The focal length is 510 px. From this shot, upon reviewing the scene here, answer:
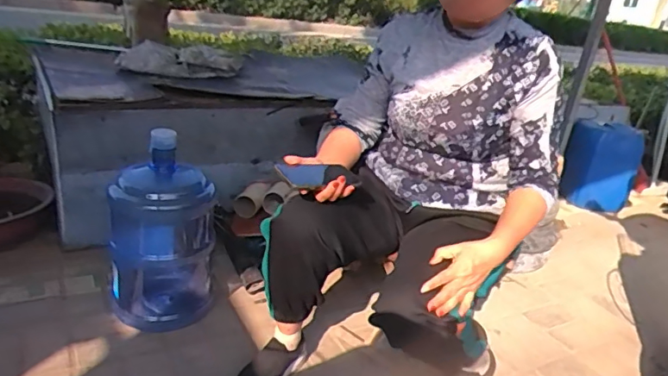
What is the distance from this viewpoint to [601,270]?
5.952 ft

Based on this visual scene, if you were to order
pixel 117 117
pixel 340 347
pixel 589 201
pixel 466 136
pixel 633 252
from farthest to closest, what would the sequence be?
pixel 589 201, pixel 633 252, pixel 117 117, pixel 340 347, pixel 466 136

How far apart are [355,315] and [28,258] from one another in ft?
3.170

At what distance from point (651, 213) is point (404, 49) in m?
1.975

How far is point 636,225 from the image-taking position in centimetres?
223.0

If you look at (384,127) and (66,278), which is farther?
(66,278)

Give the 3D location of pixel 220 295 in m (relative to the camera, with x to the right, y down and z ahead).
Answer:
(-0.325, 0.308, 1.458)

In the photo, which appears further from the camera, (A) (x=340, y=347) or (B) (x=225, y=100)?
(B) (x=225, y=100)

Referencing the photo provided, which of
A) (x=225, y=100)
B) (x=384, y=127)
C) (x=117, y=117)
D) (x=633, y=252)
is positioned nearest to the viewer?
(x=384, y=127)

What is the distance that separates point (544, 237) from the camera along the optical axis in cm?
164.9

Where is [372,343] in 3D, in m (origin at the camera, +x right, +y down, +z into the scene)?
(0.097, 0.392, 1.281)

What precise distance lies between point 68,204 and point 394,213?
102.7cm

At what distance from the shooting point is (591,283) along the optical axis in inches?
67.37

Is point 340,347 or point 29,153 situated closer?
point 340,347

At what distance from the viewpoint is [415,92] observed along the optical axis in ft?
3.385

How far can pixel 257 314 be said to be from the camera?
4.506 feet

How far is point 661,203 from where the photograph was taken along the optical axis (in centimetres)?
251.8

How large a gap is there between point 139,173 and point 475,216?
78.7cm

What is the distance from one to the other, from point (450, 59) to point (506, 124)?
17.5cm

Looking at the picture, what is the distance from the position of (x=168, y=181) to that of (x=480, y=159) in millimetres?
711

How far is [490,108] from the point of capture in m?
0.974

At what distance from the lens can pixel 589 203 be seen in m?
2.336

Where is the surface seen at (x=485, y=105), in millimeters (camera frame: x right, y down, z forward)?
(291, -158, 976)
